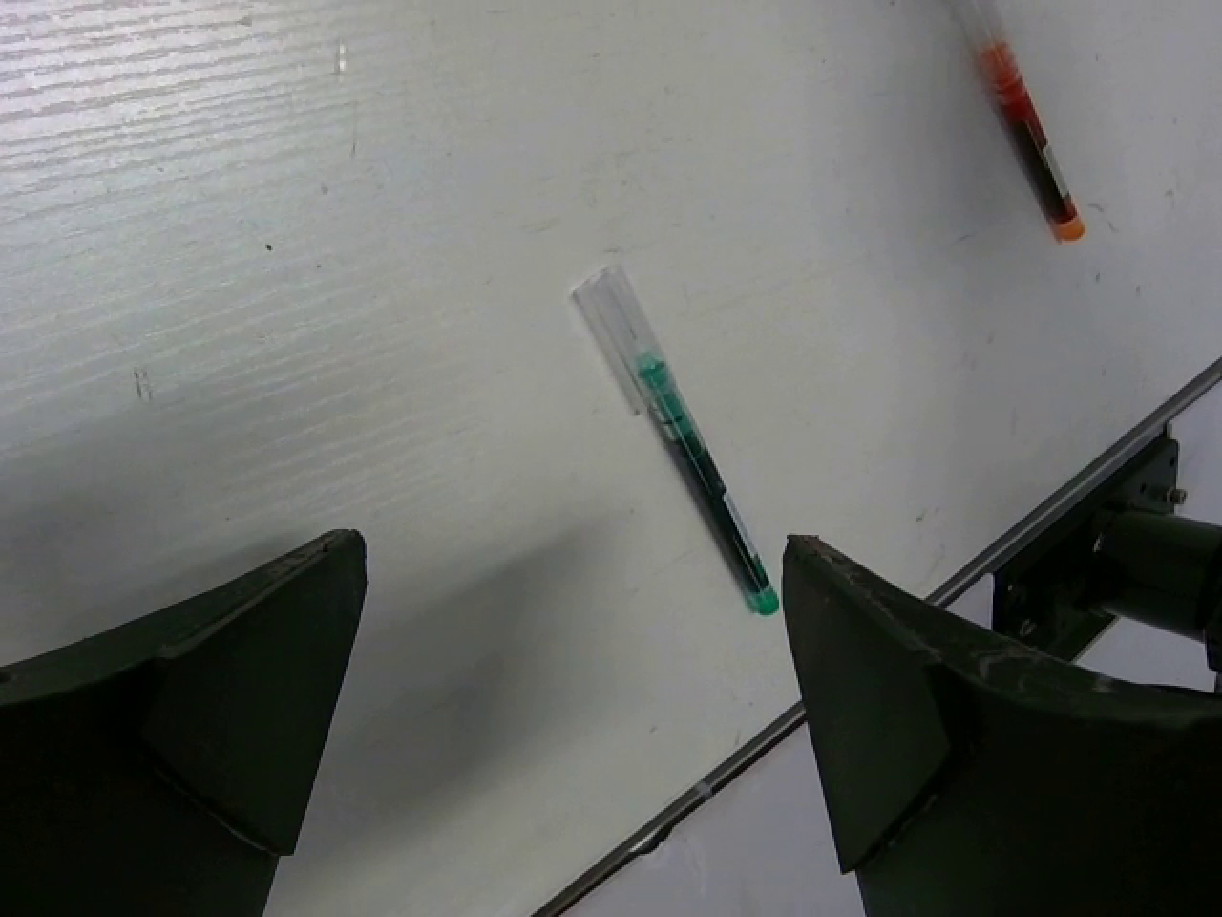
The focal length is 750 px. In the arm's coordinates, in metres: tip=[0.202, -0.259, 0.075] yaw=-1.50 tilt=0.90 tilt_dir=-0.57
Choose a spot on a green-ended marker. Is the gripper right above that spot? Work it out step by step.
Green-ended marker: at (608, 304)
Spot straight below the gripper: (438, 492)
Gap right in the image ≈ 0.052 m
Gap up in the image ≈ 0.048 m
Image right, in the arm's axes = (cos(yaw), sin(yaw)) = (cos(-1.50), sin(-1.50)) = (0.071, -0.997)
Image up, in the arm's axes = (-sin(yaw), cos(yaw)) = (0.997, 0.071)
Move = gap right * image right + gap up * image up = 0.052 * (0.071, -0.997) + 0.048 * (0.997, 0.071) = (0.052, -0.048) m
New position = tip + move = (0.202, -0.259) + (0.052, -0.048) = (0.254, -0.307) m
Distance to move = sqrt(0.052^2 + (-0.048)^2) = 0.071 m
Lined up (within 0.02 m)? 0.071 >= 0.02, so no
